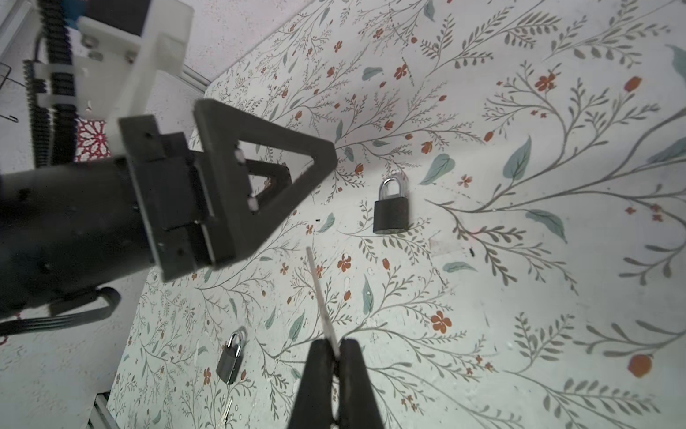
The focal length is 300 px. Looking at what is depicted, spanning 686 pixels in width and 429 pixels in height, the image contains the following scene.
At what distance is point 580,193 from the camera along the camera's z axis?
0.616 ft

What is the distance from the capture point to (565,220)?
0.622ft

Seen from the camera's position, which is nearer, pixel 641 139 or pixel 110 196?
pixel 110 196

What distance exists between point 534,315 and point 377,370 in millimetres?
121

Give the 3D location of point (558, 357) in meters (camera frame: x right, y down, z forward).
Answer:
(0.121, 0.075, 0.178)

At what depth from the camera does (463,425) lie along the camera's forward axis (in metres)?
0.200

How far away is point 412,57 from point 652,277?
256 mm

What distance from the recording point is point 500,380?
0.633ft

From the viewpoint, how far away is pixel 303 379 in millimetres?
79

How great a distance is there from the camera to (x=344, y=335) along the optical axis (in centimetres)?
27.6

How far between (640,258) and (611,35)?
0.461ft

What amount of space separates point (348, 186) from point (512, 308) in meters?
0.183

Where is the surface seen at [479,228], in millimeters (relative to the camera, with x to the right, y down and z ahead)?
(100, 9, 222)

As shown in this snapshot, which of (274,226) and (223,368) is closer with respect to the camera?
(274,226)

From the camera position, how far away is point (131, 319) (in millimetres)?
690

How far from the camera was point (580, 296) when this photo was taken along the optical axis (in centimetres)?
17.7

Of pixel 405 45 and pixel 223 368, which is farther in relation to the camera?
pixel 223 368

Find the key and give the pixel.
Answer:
(318, 292)

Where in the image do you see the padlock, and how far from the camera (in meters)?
(391,207), 0.266 meters
